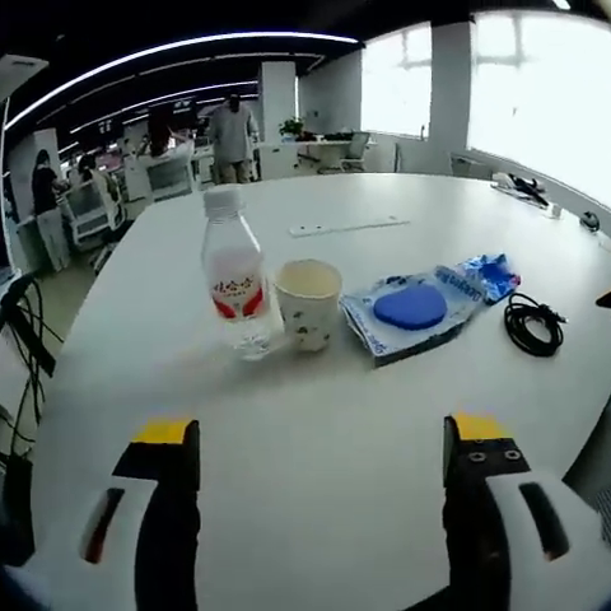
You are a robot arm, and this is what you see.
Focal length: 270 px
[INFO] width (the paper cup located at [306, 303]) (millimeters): 55
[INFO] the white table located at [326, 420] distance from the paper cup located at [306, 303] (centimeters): 11
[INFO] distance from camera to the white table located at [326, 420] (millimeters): 226
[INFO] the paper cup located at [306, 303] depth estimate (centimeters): 24
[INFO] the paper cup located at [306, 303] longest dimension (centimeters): 10
